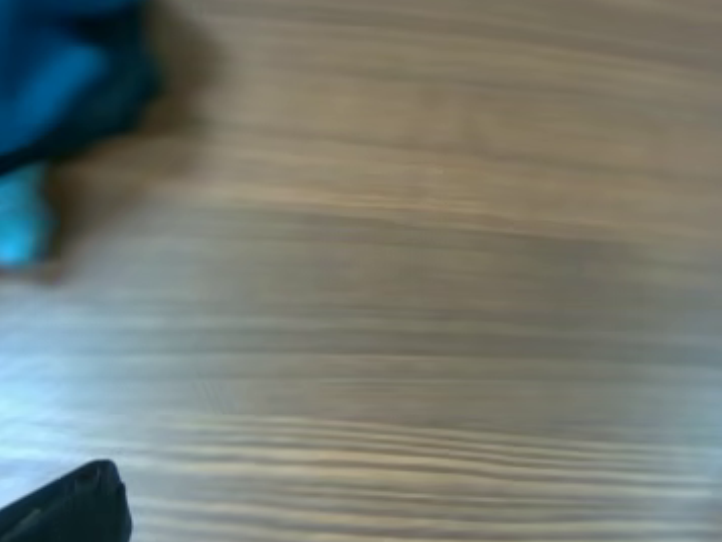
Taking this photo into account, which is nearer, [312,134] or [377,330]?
[377,330]

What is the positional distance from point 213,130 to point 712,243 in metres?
0.32

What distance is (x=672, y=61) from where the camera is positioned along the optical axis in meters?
0.46

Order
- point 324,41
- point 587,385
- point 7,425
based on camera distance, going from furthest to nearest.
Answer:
point 324,41 > point 587,385 > point 7,425

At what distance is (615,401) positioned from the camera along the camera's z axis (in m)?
0.36

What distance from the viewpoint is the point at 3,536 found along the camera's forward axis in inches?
3.01

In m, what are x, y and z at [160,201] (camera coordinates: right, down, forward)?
(-0.109, -0.039, 0.382)

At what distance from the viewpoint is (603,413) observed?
0.36 metres

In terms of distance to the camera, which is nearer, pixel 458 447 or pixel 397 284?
pixel 458 447

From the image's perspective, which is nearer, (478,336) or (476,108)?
(478,336)

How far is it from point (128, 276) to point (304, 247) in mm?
93

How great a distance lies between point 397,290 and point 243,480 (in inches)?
5.00

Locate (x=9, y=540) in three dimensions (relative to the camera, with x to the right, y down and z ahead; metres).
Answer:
(-0.038, 0.029, 0.077)

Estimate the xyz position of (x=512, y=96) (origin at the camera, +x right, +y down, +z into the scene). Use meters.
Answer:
(0.103, -0.119, 0.433)

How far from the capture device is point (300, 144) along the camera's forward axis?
1.326 feet

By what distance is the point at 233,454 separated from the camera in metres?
0.34

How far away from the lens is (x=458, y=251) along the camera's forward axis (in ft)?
1.27

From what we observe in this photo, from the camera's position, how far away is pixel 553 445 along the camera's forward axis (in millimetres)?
347

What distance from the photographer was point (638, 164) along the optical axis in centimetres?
42.2

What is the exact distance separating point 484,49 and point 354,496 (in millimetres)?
303

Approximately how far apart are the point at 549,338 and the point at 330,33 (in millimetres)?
244

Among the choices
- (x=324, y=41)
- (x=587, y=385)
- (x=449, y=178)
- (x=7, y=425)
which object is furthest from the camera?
(x=324, y=41)

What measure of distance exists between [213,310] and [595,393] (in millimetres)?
216
